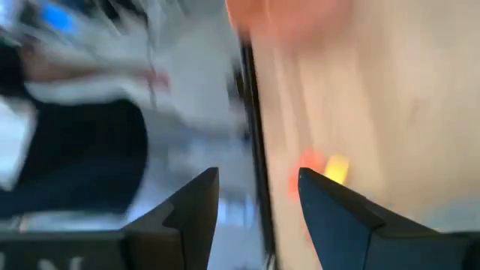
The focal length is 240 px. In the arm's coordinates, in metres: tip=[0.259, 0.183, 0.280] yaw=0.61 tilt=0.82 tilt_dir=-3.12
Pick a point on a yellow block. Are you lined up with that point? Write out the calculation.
Yellow block: pixel (335, 172)
Going straight down, the gripper lands at: (389, 155)
Error right in the image ≈ -0.067 m
Error up in the image ≈ -0.025 m
Image right, in the arm's axes = (cos(yaw), sin(yaw)) = (cos(0.61), sin(0.61)) = (0.820, 0.573)
Image up, in the arm's axes = (-sin(yaw), cos(yaw)) = (-0.573, 0.820)
Move = error right × image right + error up × image up = -0.067 × (0.820, 0.573) + (-0.025) × (-0.573, 0.820) = (-0.041, -0.059) m
Target = tip + move = (0.259, 0.183) + (-0.041, -0.059) = (0.218, 0.124) m
Distance to move = √((-0.041)² + (-0.059)²) = 0.072 m
Lined up (within 0.02 m)? 0.072 ≥ 0.02, so no
